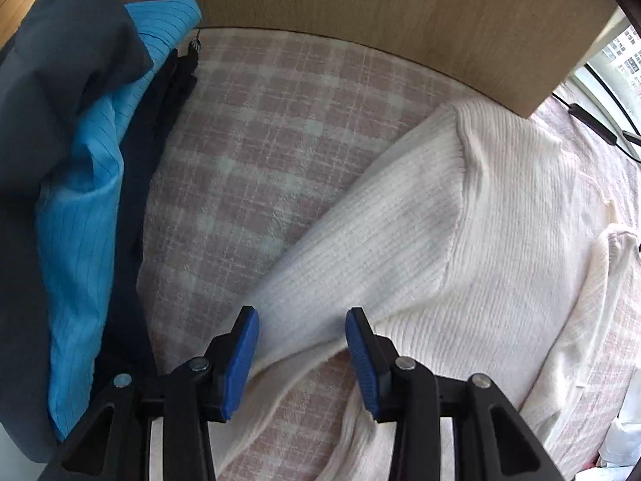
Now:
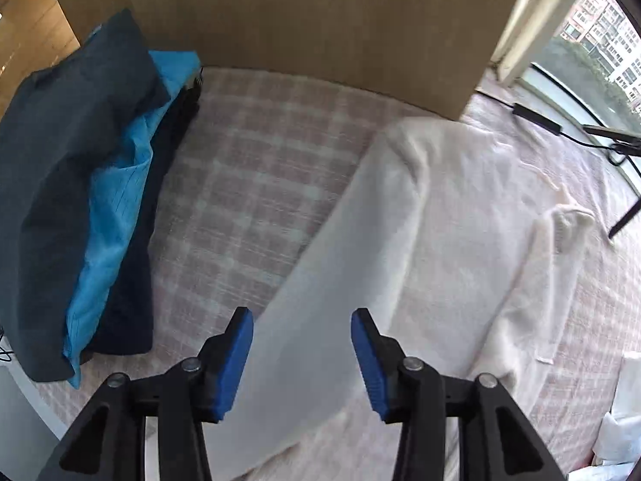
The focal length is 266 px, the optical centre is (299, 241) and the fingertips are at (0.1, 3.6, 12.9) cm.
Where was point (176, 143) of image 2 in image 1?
[166, 130]
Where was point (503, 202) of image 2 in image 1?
[568, 222]
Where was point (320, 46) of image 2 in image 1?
[367, 9]
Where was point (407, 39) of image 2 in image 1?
[484, 17]
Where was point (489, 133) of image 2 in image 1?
[554, 138]
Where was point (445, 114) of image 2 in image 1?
[515, 109]
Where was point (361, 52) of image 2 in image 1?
[424, 21]
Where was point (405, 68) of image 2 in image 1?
[477, 50]
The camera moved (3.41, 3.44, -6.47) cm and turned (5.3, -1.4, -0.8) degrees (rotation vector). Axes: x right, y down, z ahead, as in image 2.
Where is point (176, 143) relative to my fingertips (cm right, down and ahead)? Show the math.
In image 1: (166, 130)
Lens distortion: too large to triangulate
Depth by eye ≈ 21.1 cm
Right of the camera ≈ -11.3 cm
Down from the camera ≈ -8.9 cm
From the fingertips = (right, down, depth) - fingertips = (-11.3, -8.9, 21.1) - (0.1, 3.6, 12.9) = (-11.4, -12.5, 8.2) cm
Is that point where the fingertips would close? no
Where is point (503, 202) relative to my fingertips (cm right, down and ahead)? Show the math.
In image 1: (568, 222)
Lens distortion: too large to triangulate
Depth by eye ≈ 18.7 cm
Right of the camera ≈ 18.6 cm
Down from the camera ≈ -3.5 cm
From the fingertips = (right, down, depth) - fingertips = (18.6, -3.5, 18.7) - (0.1, 3.6, 12.9) = (18.5, -7.1, 5.8) cm
Is that point where the fingertips would close? no
